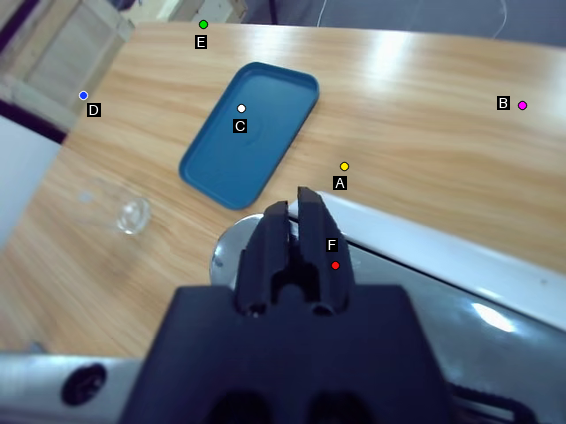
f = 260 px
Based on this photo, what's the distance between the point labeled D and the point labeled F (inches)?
approximately 43 inches

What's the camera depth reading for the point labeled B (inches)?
approximately 11 inches

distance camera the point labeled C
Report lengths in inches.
approximately 17 inches

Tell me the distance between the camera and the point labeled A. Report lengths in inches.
approximately 13 inches

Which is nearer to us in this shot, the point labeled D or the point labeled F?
the point labeled F

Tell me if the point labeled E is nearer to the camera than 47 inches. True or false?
true

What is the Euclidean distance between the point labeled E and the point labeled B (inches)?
approximately 22 inches

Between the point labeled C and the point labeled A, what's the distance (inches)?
approximately 8 inches

